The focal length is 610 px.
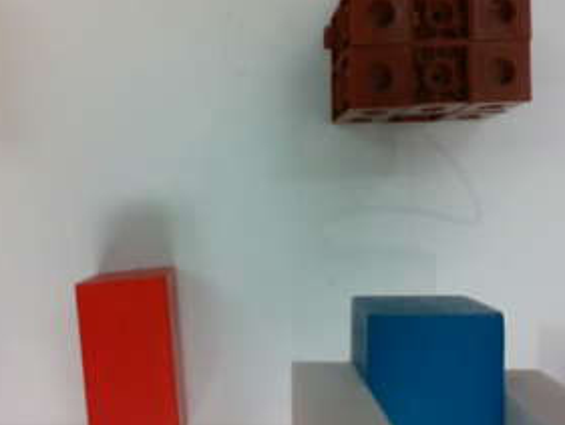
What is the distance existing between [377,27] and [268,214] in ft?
0.25

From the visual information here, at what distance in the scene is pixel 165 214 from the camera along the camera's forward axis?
22.4 centimetres

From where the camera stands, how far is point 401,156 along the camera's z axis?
0.23 m

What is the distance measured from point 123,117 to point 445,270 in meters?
0.13

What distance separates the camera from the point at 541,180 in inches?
9.16

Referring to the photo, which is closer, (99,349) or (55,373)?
(99,349)

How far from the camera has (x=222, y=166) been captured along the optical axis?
225 mm

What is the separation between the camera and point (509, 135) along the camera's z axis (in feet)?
0.76

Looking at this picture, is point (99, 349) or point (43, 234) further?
point (43, 234)

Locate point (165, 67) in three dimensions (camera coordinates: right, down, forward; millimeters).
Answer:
(-42, -52, 223)

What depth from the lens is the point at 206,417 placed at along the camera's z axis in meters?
0.23

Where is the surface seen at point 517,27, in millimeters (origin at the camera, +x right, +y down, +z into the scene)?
(72, -57, 193)

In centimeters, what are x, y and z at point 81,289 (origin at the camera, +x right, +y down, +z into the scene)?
(-6.3, 2.4, 19.5)

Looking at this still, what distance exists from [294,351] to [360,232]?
5.1cm

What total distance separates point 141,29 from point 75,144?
47mm

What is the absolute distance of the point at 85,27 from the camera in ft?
0.72

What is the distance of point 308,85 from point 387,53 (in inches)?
1.68

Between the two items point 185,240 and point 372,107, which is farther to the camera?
point 185,240

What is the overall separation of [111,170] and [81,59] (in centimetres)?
4.0

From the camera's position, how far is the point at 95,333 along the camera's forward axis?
195mm

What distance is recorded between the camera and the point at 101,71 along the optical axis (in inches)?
8.72
